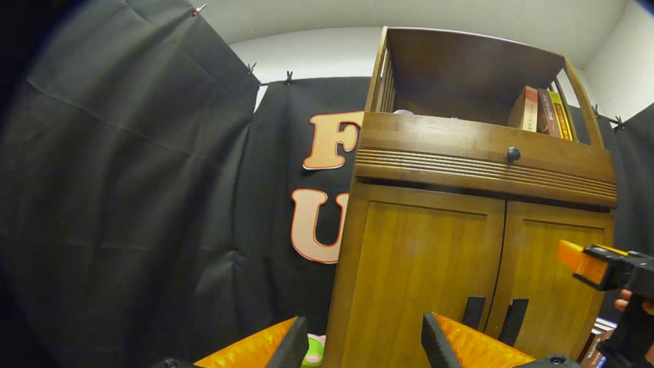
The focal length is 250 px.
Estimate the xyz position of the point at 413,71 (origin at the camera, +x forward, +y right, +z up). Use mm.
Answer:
(842, 315, 507)

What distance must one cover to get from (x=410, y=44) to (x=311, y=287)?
3.835ft

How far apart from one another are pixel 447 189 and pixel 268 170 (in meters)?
0.956

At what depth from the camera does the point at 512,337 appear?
0.254 metres

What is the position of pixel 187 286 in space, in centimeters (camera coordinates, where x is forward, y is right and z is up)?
(82.0, -58.4, -44.3)

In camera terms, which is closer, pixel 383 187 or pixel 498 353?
pixel 498 353

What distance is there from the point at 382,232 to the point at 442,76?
76.9cm

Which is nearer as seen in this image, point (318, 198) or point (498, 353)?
point (498, 353)

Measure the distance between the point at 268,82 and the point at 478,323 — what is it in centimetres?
170.5

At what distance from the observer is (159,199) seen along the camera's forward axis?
30.12 inches

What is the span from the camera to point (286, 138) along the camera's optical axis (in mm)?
1270

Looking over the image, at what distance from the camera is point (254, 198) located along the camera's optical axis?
3.804ft

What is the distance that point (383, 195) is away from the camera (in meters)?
0.452

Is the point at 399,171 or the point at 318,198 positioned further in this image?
the point at 318,198

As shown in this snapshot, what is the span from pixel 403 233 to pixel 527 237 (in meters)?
0.243

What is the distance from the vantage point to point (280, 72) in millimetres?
1659

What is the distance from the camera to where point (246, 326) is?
37.83 inches

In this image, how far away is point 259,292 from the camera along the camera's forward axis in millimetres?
1062

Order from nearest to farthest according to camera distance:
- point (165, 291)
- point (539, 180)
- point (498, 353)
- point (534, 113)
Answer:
point (498, 353)
point (539, 180)
point (534, 113)
point (165, 291)

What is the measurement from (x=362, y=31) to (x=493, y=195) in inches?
83.49

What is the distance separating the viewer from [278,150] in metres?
1.256

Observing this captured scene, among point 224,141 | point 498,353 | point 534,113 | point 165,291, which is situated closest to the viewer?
point 498,353

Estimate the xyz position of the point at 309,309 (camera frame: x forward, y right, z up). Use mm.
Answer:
(996, -97, -637)
